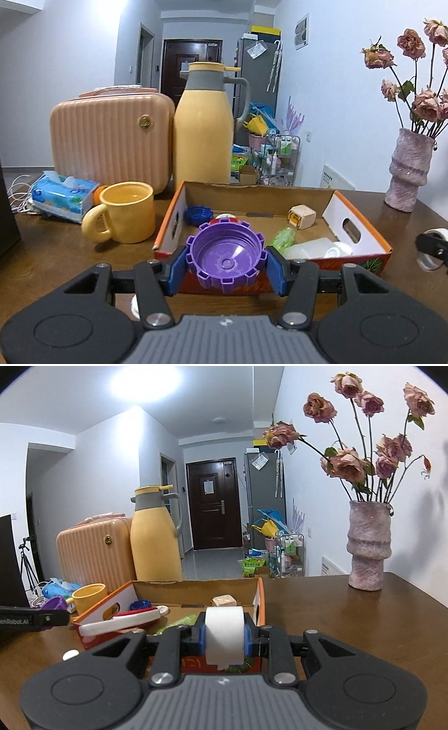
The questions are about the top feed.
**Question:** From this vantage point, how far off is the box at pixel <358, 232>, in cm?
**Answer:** 35.9 centimeters from the camera.

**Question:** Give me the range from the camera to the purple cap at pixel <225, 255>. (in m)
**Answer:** I'd say 0.149 meters.

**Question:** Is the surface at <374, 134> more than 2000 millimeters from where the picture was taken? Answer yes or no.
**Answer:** no

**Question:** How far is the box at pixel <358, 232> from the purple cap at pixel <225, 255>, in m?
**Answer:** The distance is about 0.319 meters.

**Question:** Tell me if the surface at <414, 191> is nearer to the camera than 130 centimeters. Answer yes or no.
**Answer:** yes

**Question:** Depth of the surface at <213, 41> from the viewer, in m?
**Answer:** 4.051 meters or so.

